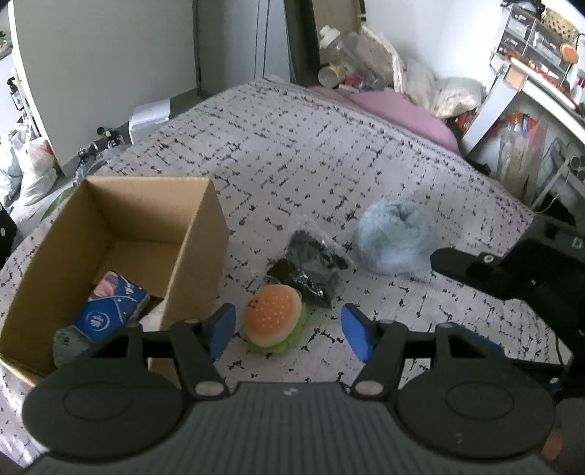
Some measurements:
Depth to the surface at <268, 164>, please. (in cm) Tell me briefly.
The camera is 37.5 centimeters from the surface at <268, 164>.
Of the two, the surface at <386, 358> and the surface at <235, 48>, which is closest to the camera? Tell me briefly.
The surface at <386, 358>, I think.
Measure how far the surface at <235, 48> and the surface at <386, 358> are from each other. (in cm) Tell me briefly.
That's roughly 145.1 centimeters.
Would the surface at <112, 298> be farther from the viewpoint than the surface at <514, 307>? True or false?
false
